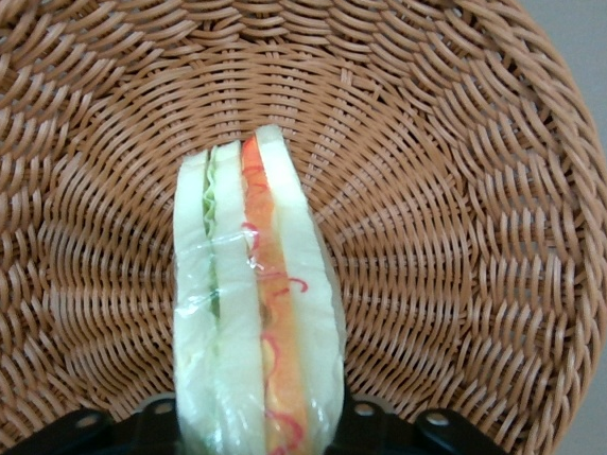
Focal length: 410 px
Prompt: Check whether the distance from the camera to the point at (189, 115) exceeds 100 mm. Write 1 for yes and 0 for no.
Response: 1

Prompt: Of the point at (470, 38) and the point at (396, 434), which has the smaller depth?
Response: the point at (396, 434)

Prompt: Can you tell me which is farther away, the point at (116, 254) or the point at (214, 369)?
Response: the point at (116, 254)

